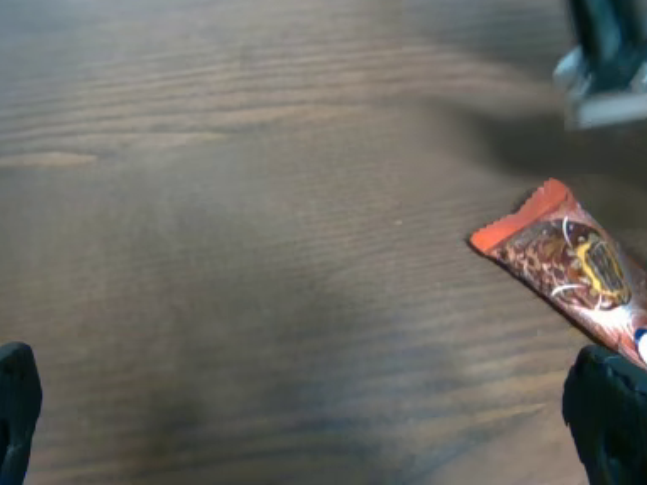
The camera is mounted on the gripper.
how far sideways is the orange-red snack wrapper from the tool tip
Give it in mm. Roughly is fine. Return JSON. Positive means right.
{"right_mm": 115}
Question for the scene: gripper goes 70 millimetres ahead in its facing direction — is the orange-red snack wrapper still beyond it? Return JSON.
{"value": true}
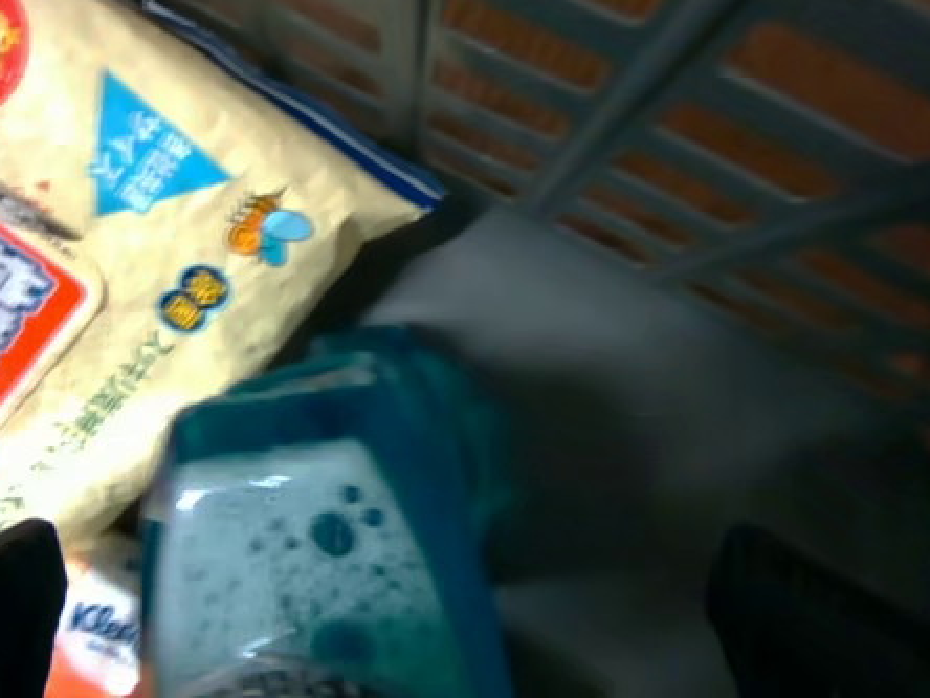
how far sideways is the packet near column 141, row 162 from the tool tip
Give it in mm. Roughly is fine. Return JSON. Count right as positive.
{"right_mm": -52}
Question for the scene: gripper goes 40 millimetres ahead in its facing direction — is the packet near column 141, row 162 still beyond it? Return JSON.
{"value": true}
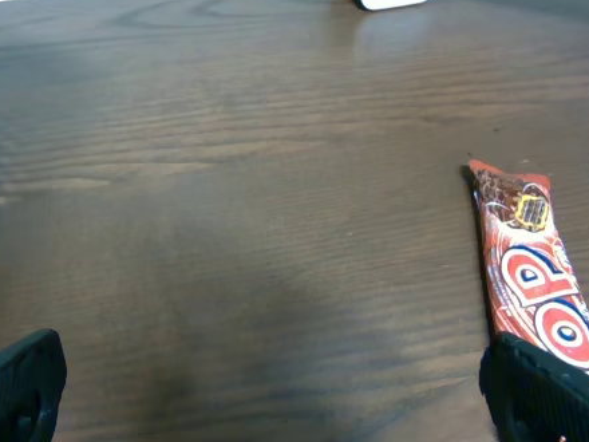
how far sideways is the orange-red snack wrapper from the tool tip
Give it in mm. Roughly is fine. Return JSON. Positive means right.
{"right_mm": 135}
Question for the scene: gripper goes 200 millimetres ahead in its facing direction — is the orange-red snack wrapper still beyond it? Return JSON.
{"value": false}
